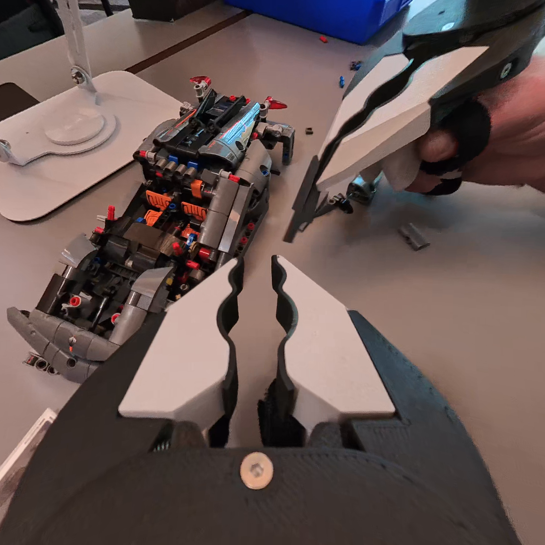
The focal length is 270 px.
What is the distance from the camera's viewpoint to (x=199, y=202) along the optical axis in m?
0.226

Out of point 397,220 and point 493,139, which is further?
point 397,220

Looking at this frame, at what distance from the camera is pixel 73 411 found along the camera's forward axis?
59 mm

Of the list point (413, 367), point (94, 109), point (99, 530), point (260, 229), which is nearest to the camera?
point (99, 530)

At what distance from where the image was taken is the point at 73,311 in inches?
6.40

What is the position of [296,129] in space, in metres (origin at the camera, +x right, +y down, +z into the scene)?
(0.026, -0.163, 0.317)

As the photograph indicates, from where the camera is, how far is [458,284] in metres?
0.222

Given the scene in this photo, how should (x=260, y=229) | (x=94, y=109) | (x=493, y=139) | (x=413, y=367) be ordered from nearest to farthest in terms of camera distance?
(x=413, y=367) → (x=493, y=139) → (x=260, y=229) → (x=94, y=109)

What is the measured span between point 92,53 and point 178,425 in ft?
1.778

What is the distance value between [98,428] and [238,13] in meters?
0.621

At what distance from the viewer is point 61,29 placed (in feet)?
2.922

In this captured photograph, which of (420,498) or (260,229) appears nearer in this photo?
(420,498)

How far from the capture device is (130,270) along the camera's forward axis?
0.588 ft

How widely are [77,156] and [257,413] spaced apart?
1.022 feet

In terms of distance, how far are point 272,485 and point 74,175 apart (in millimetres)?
327

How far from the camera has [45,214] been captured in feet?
0.784

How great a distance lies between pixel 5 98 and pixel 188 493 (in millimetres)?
505

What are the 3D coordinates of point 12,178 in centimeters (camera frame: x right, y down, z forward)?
(-26.2, -9.4, 25.9)

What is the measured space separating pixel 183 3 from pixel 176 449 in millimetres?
624

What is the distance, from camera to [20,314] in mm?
161

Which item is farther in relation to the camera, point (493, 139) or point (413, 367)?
point (493, 139)

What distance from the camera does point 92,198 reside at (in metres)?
0.255

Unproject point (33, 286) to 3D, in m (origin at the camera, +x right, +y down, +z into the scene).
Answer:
(-0.196, 0.012, 0.206)
